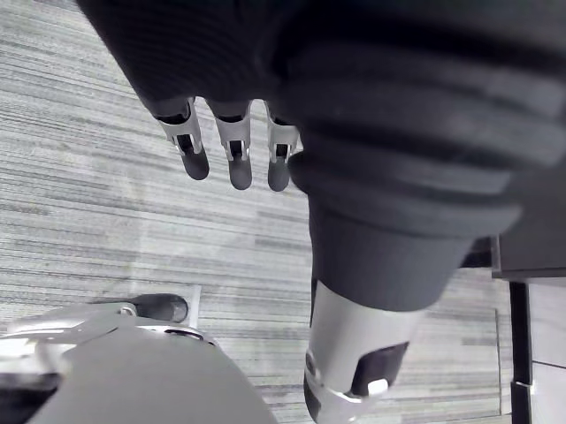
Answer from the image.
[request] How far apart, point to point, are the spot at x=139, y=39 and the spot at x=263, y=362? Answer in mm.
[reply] 689
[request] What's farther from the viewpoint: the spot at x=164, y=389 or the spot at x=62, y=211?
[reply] spot at x=62, y=211
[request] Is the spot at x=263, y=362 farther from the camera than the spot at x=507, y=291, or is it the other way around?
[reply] spot at x=507, y=291
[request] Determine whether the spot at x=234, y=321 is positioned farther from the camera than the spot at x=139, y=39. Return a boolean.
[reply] true
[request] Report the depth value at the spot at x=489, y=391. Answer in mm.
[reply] 881
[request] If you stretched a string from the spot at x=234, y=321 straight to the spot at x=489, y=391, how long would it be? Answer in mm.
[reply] 911
